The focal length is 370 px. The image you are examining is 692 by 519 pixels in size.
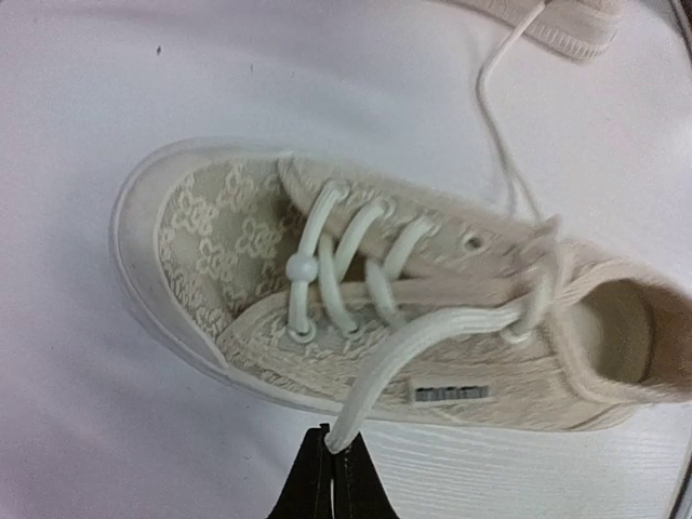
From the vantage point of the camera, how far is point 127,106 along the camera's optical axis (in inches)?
7.06

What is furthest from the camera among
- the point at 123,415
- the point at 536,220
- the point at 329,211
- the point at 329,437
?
the point at 536,220

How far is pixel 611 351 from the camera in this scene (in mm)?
125

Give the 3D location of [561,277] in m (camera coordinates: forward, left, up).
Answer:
(0.083, -0.058, -0.006)

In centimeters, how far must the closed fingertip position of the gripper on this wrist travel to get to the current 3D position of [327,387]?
1.9

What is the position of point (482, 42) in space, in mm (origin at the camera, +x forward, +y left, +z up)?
(203, -96, 139)

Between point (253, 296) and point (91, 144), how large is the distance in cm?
14.3

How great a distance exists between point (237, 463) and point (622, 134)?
1.016 feet

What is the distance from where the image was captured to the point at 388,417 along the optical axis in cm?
11.2

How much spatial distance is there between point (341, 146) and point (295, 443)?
14.3 centimetres

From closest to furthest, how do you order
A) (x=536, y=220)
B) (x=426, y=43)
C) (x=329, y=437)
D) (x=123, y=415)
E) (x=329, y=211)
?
1. (x=329, y=437)
2. (x=329, y=211)
3. (x=123, y=415)
4. (x=536, y=220)
5. (x=426, y=43)

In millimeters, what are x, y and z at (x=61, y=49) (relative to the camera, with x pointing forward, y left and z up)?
(189, 202, 149)

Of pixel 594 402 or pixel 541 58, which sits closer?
pixel 594 402

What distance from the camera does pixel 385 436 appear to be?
151mm

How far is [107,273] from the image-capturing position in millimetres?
160

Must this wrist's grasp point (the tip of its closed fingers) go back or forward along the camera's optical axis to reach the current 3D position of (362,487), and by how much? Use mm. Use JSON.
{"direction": "back", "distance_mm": 30}

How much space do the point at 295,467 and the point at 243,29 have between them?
227 mm

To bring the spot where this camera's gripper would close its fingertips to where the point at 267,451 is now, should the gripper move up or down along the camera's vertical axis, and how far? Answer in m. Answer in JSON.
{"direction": "down", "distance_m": 0.037}

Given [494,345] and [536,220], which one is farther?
[536,220]

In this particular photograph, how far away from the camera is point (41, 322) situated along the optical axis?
15.2cm

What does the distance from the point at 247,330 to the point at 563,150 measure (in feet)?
0.67

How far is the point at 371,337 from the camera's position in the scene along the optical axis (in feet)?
0.35

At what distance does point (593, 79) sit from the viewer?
0.676 feet

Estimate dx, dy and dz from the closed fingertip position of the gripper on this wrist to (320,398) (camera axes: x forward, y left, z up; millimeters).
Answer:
(18, 5, 5)

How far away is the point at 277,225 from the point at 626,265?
0.12m

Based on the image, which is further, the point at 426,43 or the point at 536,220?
the point at 426,43

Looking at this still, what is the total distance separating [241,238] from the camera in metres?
0.13
